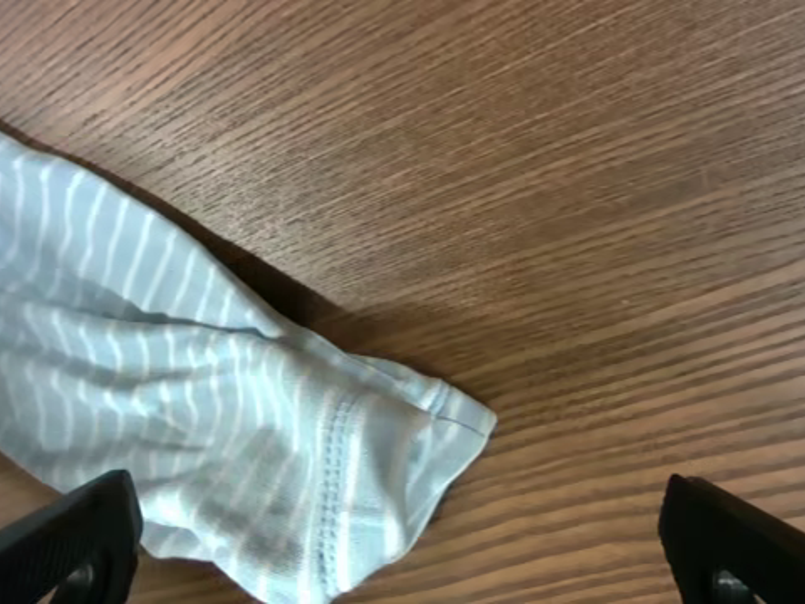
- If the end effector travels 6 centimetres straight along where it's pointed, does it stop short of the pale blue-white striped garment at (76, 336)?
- yes
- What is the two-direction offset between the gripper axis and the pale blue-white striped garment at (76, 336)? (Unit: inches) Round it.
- 5 inches to the left; 1 inch down
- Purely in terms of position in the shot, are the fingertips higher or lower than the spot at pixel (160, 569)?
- higher
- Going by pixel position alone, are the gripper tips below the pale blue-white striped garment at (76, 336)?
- yes
